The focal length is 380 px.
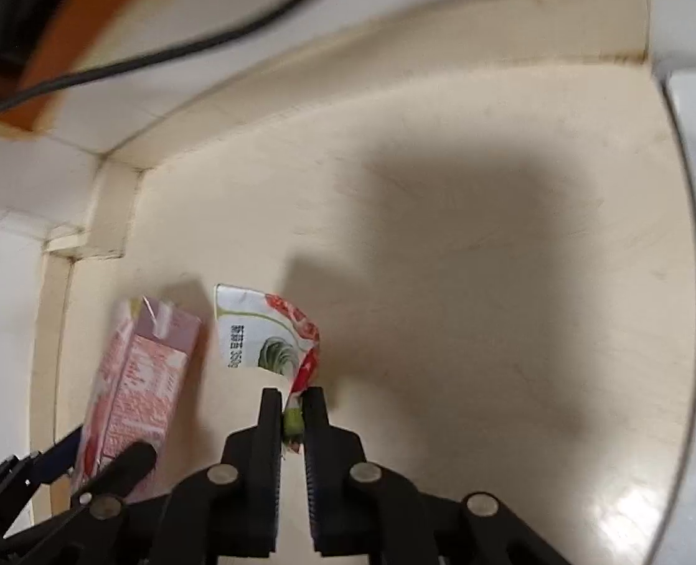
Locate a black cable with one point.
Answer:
(227,39)

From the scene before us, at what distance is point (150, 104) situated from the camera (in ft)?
0.758

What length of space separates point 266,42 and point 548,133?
0.149 metres

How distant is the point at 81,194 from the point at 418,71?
0.310 meters

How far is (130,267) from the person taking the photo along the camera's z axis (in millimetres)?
280

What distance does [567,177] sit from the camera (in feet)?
0.391

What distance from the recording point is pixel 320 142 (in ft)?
0.613

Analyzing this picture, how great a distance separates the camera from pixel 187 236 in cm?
23.7

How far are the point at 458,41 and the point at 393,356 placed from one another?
149 millimetres

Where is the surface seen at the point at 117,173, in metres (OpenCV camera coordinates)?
(-0.217, -0.108, 0.306)

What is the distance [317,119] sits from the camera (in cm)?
19.1

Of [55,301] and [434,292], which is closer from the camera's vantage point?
[434,292]

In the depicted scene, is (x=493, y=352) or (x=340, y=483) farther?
(x=493, y=352)

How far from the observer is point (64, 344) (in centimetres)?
36.0

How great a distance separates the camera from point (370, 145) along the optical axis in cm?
16.9

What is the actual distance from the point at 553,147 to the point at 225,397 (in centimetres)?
19.3

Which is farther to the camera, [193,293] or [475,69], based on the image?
[193,293]

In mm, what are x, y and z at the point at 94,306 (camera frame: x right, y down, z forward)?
(-247, 22, 315)
